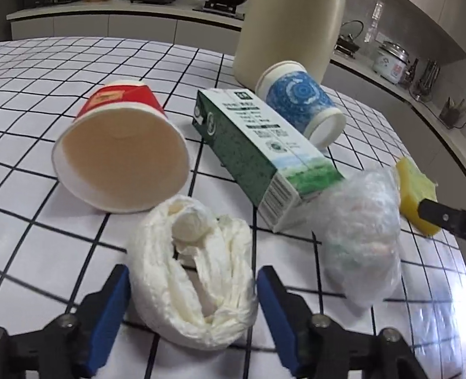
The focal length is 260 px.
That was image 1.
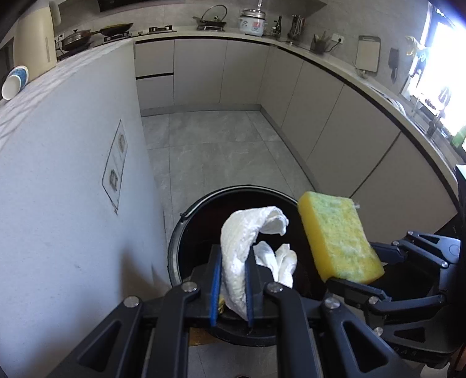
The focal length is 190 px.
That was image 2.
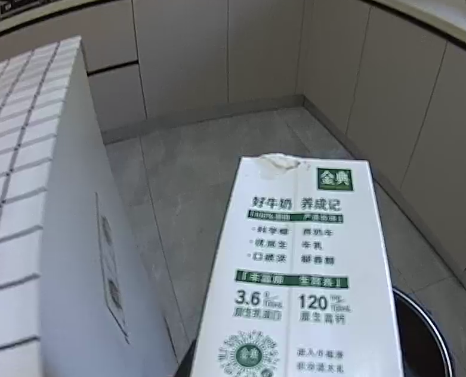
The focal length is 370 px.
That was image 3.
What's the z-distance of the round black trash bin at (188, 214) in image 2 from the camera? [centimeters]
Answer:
roughly 25.7 cm
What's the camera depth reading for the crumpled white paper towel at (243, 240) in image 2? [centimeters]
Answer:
roughly 10.6 cm
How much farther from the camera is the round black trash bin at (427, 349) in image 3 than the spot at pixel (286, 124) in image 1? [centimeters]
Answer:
12.6 cm
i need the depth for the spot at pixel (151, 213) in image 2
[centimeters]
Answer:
roughly 61.3 cm
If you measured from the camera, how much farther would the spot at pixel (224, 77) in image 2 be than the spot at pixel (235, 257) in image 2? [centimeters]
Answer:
roughly 140.4 cm
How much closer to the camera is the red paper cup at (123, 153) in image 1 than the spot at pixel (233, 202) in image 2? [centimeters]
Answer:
18.1 cm
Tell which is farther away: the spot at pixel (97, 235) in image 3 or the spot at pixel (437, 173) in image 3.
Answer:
the spot at pixel (437, 173) in image 3
